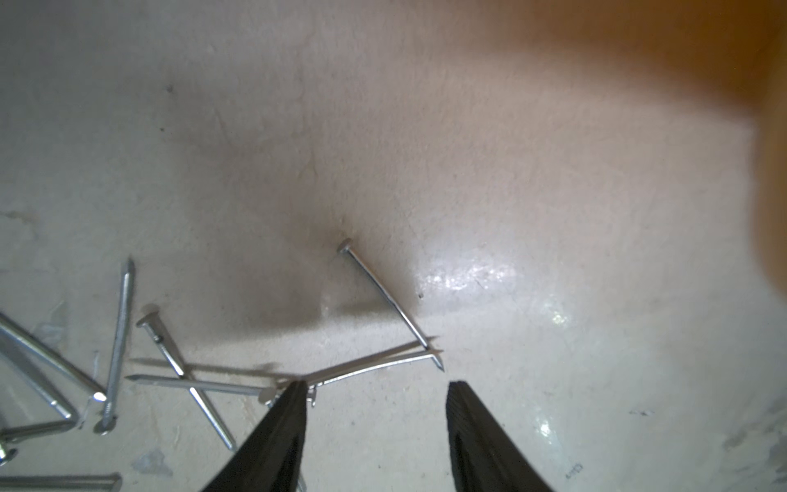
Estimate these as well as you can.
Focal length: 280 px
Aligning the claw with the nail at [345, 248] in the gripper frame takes 14 mm to the left and 37 mm up.
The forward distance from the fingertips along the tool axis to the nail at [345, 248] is 30 mm.
